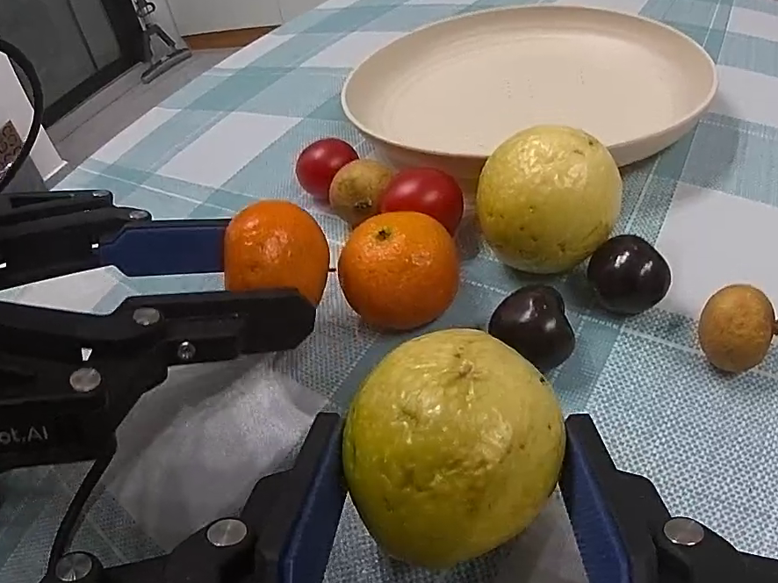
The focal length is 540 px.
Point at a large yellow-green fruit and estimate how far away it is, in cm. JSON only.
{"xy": [454, 429], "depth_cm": 9.9}
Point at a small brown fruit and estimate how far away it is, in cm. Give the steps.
Position in the image: (356, 188)
Edge pixels: (345, 219), (369, 160)
Span in pixels = √((369 - 345)² + (219 - 160)²) = 64 px
Real span ≈ 2.7 cm
Distance from the camera = focal length × real span / span in pixels = 540 × 2.7 / 64 = 22.8 cm
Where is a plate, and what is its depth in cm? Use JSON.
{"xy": [439, 97], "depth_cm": 31.0}
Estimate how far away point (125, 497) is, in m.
0.157
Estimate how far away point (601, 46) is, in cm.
33.1
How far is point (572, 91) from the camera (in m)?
0.293
